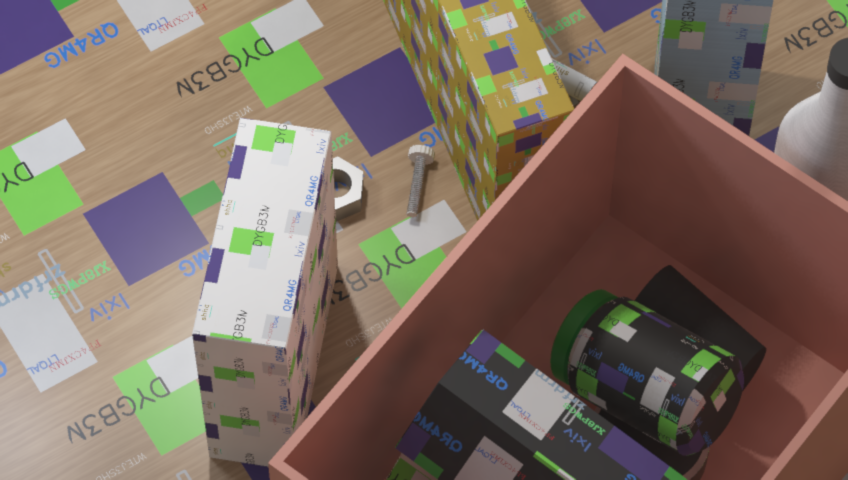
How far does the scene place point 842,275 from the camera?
229.5cm

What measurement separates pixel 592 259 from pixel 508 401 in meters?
0.279

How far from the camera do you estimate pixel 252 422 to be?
2.313 metres

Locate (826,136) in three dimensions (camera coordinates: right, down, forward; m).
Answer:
(0.267, -0.069, 2.240)

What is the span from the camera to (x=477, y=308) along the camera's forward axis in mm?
2315

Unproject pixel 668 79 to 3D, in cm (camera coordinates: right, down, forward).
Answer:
(17.5, -11.5, 241.8)

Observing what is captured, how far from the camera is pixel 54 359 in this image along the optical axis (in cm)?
241.6

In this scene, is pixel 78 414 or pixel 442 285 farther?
pixel 78 414

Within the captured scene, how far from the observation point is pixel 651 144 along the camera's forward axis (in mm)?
2336

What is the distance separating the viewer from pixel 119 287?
2442 millimetres

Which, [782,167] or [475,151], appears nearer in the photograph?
[782,167]

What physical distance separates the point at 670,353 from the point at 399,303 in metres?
0.247

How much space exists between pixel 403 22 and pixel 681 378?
39.4cm

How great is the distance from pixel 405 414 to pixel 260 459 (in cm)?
11.9

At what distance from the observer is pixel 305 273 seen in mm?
2244

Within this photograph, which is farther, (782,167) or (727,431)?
(727,431)

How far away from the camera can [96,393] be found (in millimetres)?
2404
